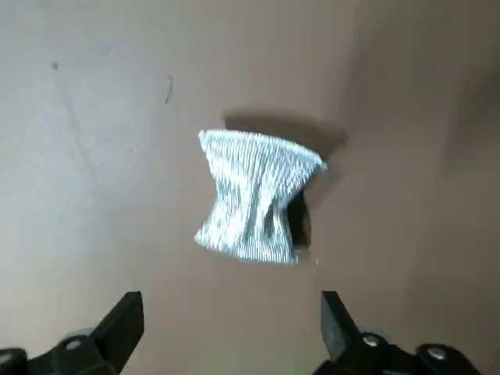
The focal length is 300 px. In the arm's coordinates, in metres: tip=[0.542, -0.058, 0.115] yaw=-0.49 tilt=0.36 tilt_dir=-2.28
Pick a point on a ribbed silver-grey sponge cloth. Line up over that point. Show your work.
Ribbed silver-grey sponge cloth: pixel (254, 195)
Going straight down, the gripper lands at: (248, 210)
Offset right in the picture ~ 0.005 m
Offset up in the picture ~ 0.013 m
Picture right, in the arm's axes = (cos(yaw), sin(yaw)) = (cos(-0.49), sin(-0.49)) = (0.882, -0.471)
Picture up, in the arm's axes = (-sin(yaw), cos(yaw)) = (0.471, 0.882)
Move = offset right * picture right + offset up * picture up = 0.005 * (0.882, -0.471) + 0.013 * (0.471, 0.882) = (0.011, 0.009) m
New position = tip + move = (0.542, -0.058) + (0.011, 0.009) = (0.553, -0.049) m
Length of the move = sqrt(0.011**2 + 0.009**2) = 0.014 m
Lined up already (within 0.02 m)? 0.014 < 0.02, so yes
